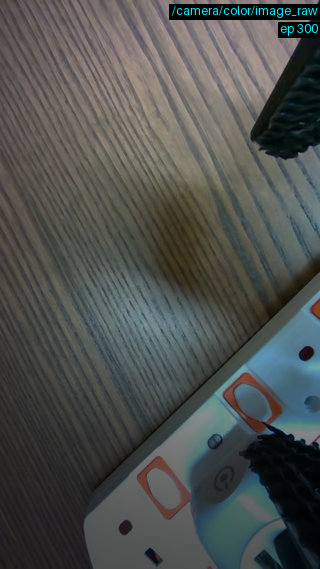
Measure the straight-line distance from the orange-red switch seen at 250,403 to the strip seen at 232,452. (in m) 0.021 m.
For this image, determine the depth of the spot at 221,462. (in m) 0.107 m.
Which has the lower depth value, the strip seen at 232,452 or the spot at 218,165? The strip seen at 232,452.
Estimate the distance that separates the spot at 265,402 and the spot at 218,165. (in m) 0.113 m.
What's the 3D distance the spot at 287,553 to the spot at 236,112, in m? 0.176 m.
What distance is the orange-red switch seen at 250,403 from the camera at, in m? 0.121 m.
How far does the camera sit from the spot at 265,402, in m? 0.119 m.
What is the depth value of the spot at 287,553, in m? 0.084 m.
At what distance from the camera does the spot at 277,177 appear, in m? 0.143 m.
